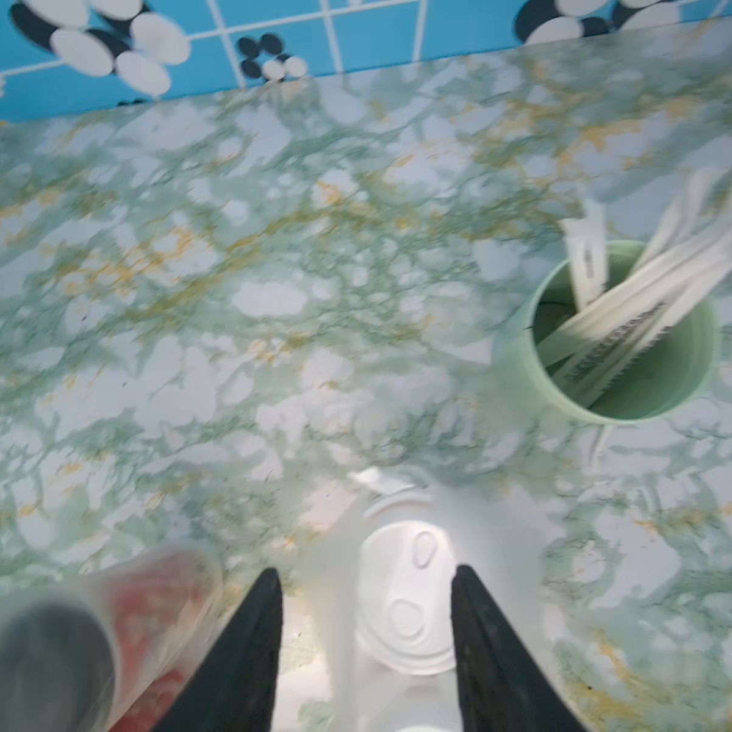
### For alignment with the white lid at (410, 602), what lateral step should the arm take? [mm]
right 27 mm

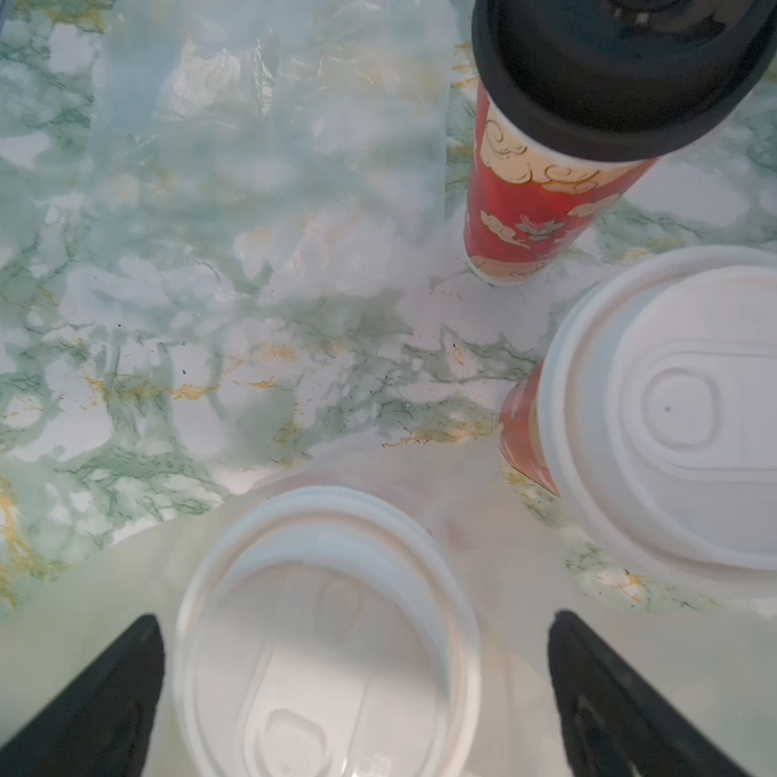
### For alignment with the white-lidded cup at (322, 692), what lateral step should the arm take? [mm]
left 6 mm

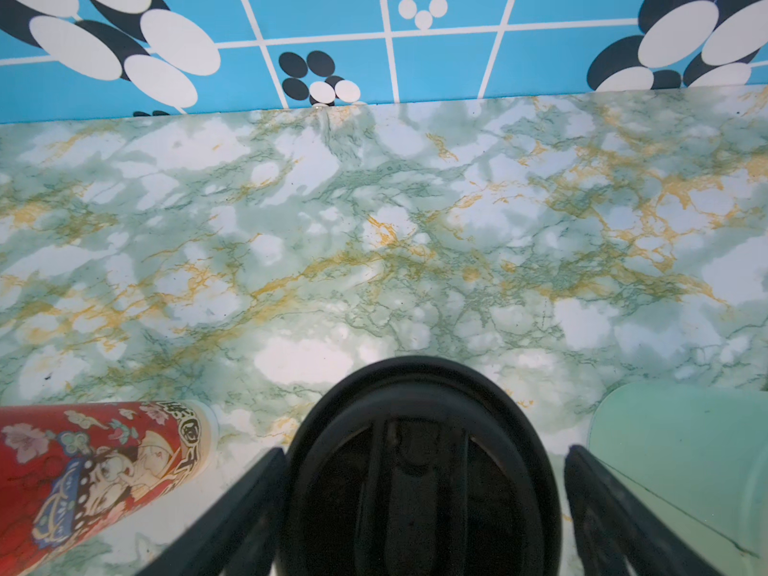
### For alignment with the straw cup at (715, 450), what lateral step should the arm take? [mm]
right 134 mm

